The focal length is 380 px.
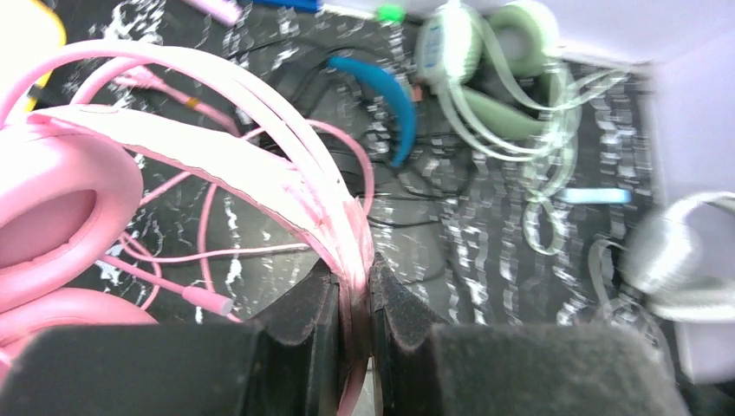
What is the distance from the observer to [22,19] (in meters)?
0.35

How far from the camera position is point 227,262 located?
16.70 inches

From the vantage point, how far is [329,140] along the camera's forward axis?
0.48 metres

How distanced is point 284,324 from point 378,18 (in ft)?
1.83

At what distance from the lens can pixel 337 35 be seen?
51.5cm

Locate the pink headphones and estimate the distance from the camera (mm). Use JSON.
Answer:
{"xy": [79, 173], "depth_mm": 139}

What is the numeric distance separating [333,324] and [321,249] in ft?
0.11

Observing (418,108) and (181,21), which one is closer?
(181,21)

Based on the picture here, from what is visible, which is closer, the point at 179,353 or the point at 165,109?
the point at 179,353

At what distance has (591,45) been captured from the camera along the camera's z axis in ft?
2.17

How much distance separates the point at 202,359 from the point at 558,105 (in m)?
0.55

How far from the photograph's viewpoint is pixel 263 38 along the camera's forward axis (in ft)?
1.58

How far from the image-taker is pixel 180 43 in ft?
1.47

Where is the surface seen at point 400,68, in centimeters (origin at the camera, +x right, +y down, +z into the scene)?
(5.6, -20.5, 53.8)

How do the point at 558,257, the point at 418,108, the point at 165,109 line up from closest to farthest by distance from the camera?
the point at 165,109
the point at 418,108
the point at 558,257

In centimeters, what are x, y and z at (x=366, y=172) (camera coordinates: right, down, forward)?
(0.7, -5.1, 49.1)

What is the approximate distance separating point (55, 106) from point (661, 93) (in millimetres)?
969

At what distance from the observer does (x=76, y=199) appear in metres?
0.15
